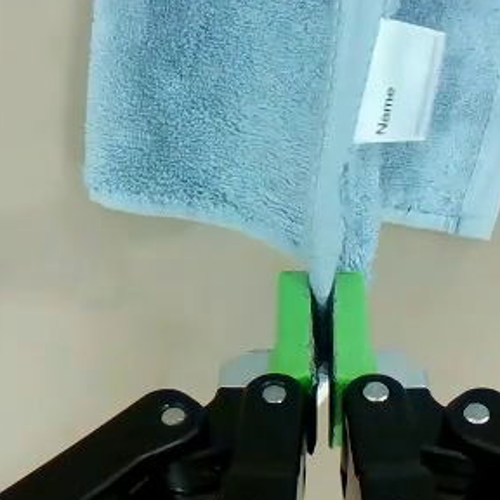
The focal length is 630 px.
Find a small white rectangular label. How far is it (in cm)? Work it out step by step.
Pixel: (398, 78)
Edge pixels: (388, 142), (414, 25)
Size in the image = sqrt((414 - 388)^2 + (142 - 25)^2) = 120 px
Physical size: about 4.6 cm
Depth = focal length * physical size / size in the image = 630 * 4.6 / 120 = 24.1 cm
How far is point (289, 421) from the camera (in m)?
0.100
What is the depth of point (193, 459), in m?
0.097
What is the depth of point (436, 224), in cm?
26.5
